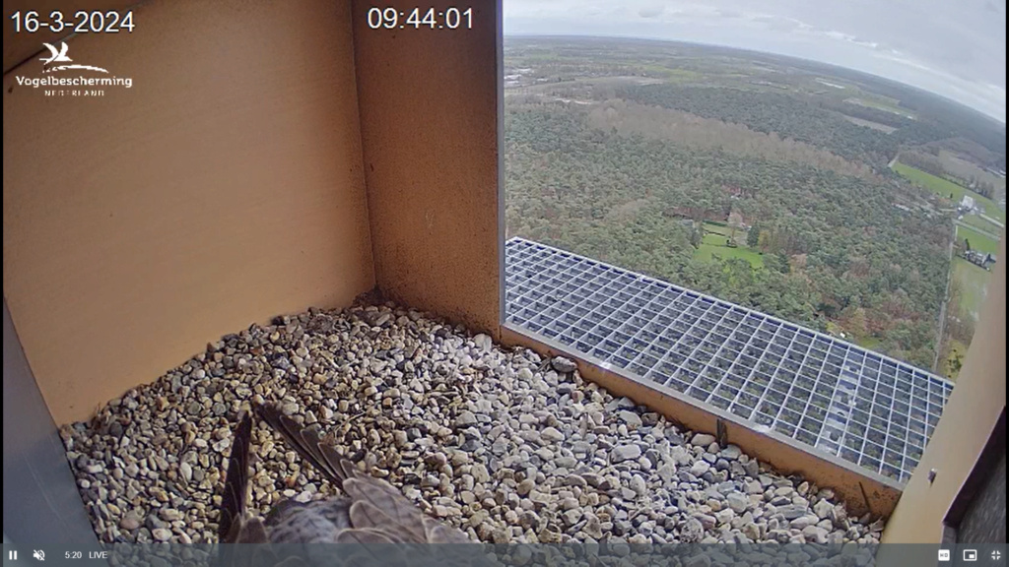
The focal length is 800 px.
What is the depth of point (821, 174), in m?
1.23
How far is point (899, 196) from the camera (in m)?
1.16
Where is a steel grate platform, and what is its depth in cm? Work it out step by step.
Location: (728, 356)
Endpoints: (504, 272), (931, 432)
Size in the image = sqrt((931 - 504)^2 + (432 - 272)^2) = 456 px
Real size: about 80.0 cm
Depth = focal length * real size / size in the image = 800 * 80.0 / 456 = 140.4 cm
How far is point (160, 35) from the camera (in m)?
1.25
